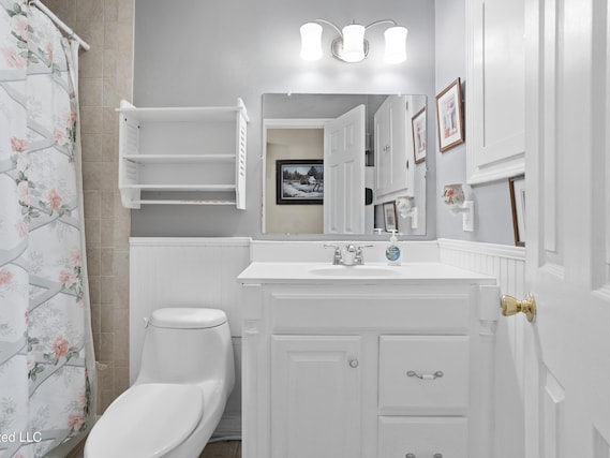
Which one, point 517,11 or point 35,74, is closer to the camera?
point 517,11

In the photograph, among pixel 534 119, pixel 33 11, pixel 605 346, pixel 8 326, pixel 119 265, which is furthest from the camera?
pixel 119 265

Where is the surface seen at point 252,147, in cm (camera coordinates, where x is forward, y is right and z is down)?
(195, -27, -42)

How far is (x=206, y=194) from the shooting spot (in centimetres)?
195

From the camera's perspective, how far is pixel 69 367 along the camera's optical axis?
1635 millimetres

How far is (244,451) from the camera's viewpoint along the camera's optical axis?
135cm

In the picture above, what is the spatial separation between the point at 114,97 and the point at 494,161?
1.79 m

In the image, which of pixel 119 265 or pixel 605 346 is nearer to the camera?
pixel 605 346

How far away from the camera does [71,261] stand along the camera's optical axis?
1.67 m

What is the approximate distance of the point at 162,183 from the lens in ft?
6.31

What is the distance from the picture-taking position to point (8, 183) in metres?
1.17

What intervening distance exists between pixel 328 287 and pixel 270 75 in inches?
47.0

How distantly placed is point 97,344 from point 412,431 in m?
1.56

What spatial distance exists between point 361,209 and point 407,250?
308 mm

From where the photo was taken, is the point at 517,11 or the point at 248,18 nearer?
the point at 517,11

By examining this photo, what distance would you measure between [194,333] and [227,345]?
165mm

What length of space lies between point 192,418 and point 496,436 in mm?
1046

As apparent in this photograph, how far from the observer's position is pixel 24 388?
1.22 metres

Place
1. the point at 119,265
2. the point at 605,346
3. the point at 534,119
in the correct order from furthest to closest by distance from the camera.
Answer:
the point at 119,265
the point at 534,119
the point at 605,346

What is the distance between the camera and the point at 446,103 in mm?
1753

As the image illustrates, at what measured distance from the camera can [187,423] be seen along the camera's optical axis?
124 cm

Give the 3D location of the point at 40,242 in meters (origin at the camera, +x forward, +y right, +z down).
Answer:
(1.51, -1.09, 0.06)

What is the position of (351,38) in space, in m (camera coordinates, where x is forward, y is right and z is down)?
(1.86, 0.22, -0.93)
